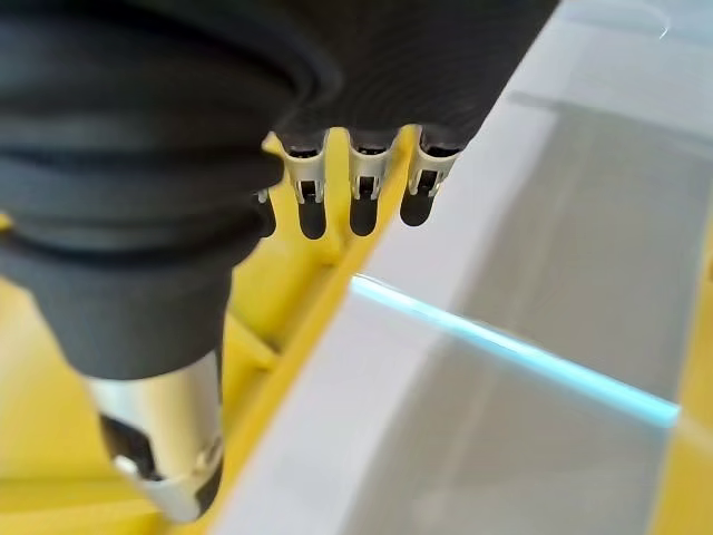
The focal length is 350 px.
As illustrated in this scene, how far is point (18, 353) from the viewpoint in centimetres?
13.9

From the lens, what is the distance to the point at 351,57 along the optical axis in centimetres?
6.8

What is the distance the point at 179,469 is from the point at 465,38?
4.35 inches

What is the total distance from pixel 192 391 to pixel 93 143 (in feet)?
0.15

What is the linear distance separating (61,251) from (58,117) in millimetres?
18

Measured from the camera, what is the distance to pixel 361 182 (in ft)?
0.56

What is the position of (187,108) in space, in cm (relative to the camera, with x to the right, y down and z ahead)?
(-1.9, -2.2, 4.5)

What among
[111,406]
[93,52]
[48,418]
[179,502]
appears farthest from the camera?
[48,418]

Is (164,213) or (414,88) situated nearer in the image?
(164,213)

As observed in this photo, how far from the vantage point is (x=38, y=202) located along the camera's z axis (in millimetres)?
45

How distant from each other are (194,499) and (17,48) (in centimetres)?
9.2

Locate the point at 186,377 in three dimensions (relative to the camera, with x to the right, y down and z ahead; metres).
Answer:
(-0.029, 0.018, 0.067)

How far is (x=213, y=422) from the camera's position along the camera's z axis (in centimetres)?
8.0

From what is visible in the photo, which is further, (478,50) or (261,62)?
(478,50)

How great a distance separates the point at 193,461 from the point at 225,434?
15.9 centimetres

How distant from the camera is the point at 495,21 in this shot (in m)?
0.07

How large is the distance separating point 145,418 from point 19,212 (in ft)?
0.14

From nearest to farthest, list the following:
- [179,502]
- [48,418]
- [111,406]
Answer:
[111,406] < [179,502] < [48,418]

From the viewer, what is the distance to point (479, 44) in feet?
0.24

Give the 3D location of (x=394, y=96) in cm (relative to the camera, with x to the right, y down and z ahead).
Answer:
(1.3, -4.4, 8.3)

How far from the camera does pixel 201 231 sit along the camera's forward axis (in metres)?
0.06

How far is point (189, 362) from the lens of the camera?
0.07 m

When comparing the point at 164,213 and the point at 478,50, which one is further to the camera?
the point at 478,50
